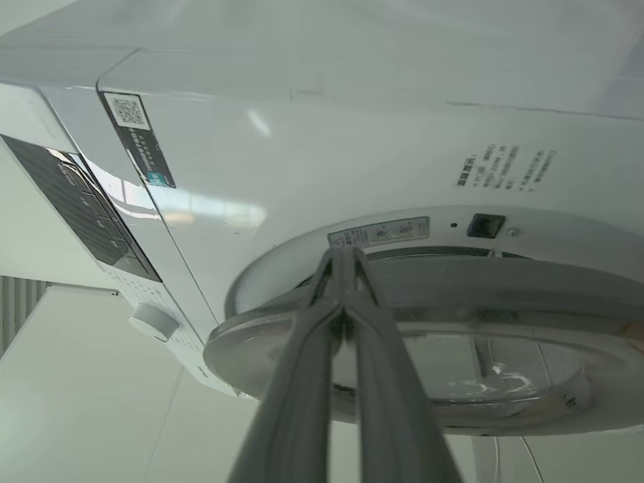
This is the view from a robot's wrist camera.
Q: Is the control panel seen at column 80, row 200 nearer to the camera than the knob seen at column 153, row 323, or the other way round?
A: the control panel
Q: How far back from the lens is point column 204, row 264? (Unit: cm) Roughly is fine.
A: It's about 30 cm away.
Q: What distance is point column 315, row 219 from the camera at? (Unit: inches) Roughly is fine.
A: Depth: 10 in.
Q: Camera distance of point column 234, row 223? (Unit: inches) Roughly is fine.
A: Depth: 10 in.
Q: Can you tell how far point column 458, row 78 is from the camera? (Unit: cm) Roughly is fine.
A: Close to 19 cm.
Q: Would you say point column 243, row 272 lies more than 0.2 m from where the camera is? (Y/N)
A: Y
